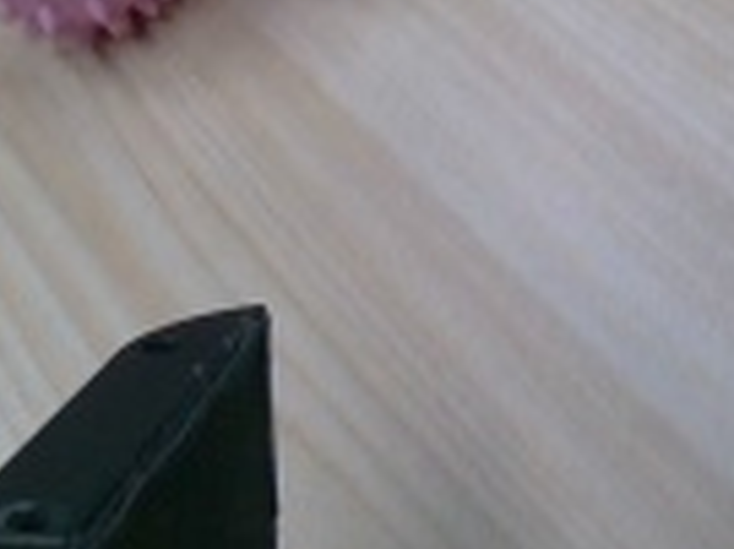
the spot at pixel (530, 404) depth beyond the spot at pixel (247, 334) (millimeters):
48
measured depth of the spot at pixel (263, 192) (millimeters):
167
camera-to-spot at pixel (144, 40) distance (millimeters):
186
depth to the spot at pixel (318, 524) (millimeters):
139
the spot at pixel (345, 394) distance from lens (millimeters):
147
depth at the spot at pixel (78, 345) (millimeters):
160
